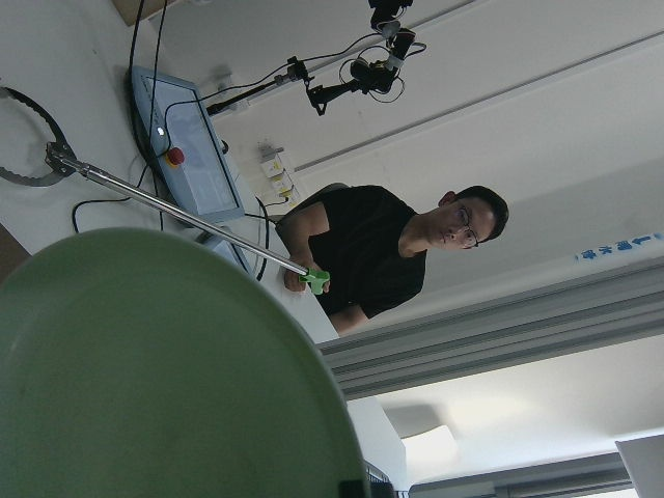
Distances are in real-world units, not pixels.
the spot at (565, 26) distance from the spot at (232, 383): 2.37 m
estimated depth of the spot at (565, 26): 2.06 m
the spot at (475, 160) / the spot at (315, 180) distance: 0.83 m
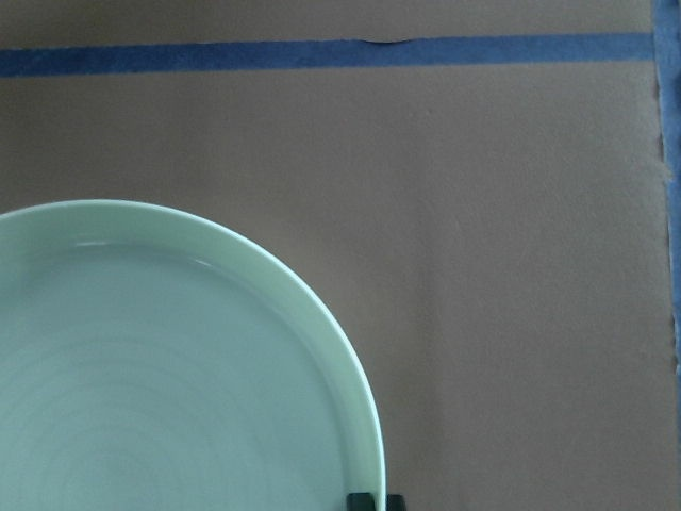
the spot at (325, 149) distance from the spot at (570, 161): 0.08 m
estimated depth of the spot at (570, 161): 0.17 m
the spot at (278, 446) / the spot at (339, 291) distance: 0.05 m
